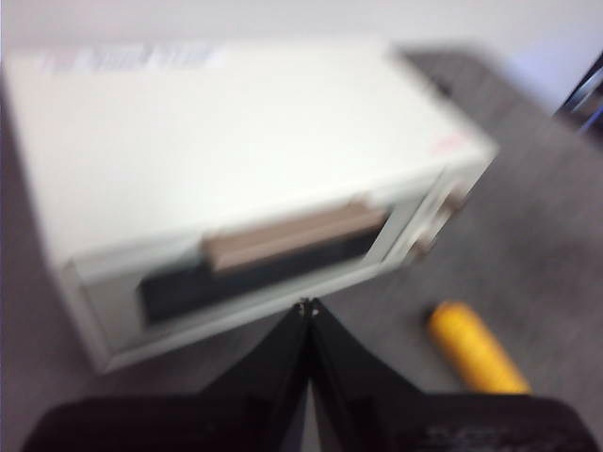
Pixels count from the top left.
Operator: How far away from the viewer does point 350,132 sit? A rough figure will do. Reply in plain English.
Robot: I'd say 353 millimetres.
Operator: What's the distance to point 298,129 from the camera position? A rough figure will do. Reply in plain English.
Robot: The depth is 341 millimetres.
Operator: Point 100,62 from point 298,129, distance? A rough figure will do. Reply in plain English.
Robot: Just about 170 millimetres.
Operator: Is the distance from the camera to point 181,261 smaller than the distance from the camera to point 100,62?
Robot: Yep.
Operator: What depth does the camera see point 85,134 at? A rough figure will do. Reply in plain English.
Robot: It's about 291 millimetres away.
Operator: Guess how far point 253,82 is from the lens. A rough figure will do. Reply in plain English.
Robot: Looks like 372 millimetres.
